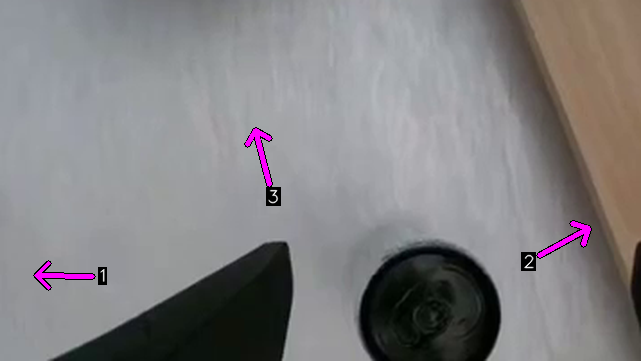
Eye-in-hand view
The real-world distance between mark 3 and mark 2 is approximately 23 cm.
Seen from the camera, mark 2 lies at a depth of 37 cm.
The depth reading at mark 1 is 38 cm.
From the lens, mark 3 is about 38 cm away.
